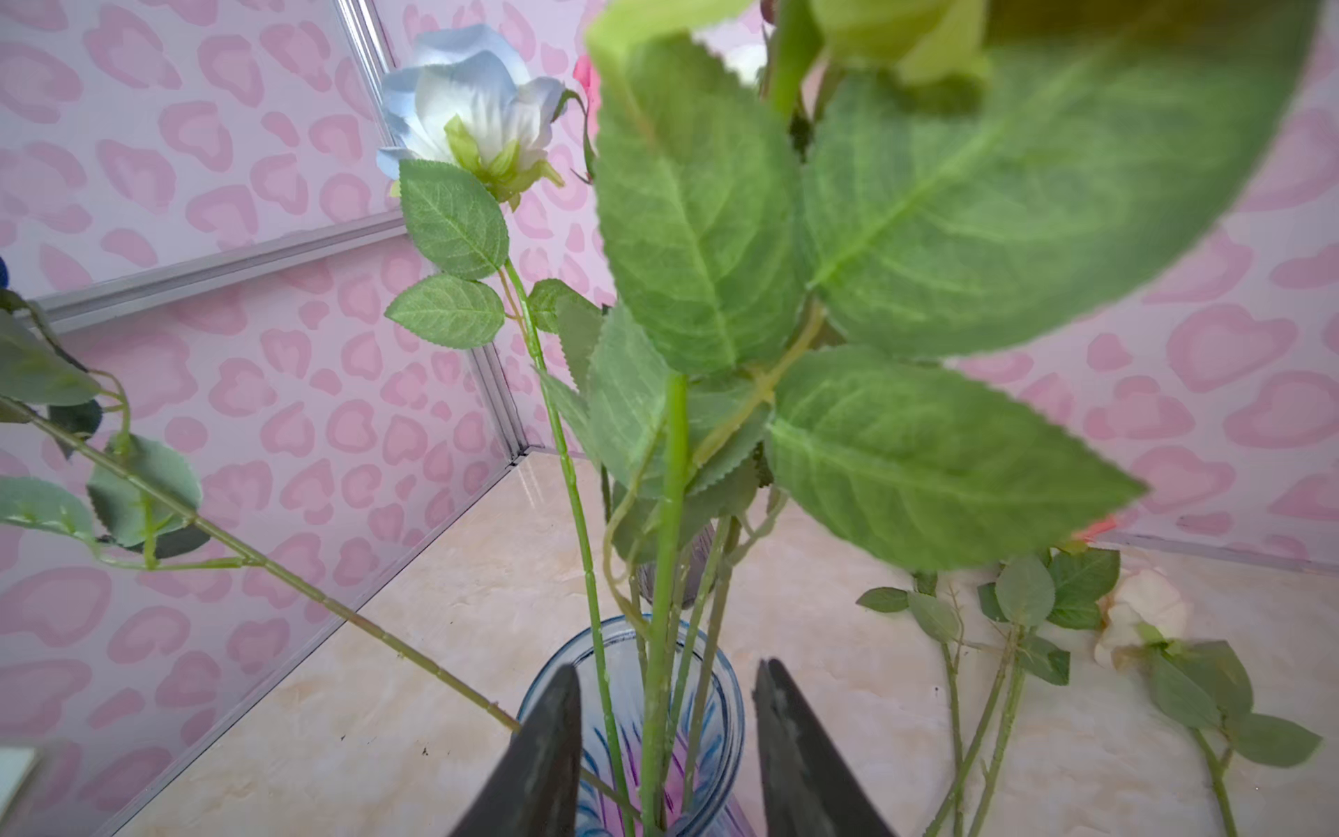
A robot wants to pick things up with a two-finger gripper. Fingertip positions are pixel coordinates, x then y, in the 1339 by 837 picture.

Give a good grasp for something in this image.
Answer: [[901, 621], [966, 619]]

